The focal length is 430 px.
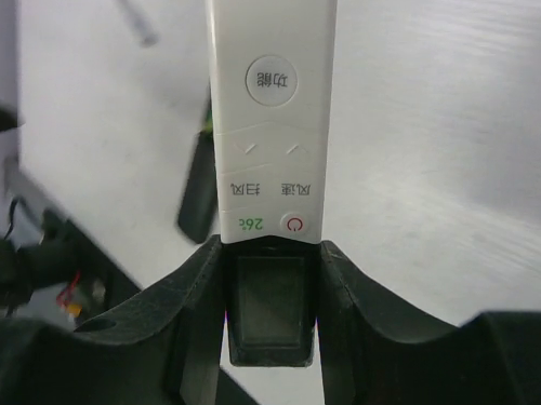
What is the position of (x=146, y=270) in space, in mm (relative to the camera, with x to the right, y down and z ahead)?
(-136, 75, 473)

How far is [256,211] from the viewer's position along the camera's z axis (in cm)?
12.1

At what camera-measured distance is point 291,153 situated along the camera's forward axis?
11.3 cm

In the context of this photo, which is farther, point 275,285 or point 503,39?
point 503,39

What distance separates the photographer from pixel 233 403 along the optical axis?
396 millimetres

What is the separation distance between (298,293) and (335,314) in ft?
0.107

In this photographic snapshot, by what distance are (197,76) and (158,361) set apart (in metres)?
0.332

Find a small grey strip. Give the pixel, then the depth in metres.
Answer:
[124,4], 0.425 metres

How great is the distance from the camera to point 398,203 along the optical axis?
0.253 m

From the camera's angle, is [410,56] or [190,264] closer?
[190,264]

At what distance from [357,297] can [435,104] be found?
0.172m

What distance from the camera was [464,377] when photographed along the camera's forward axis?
4.2cm

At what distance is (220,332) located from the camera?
12.9 cm

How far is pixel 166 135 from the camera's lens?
0.408 metres

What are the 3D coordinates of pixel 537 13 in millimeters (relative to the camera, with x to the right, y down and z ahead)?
(123, -87, 190)

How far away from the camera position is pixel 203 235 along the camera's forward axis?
0.381 m

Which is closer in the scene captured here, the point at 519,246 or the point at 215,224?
the point at 519,246
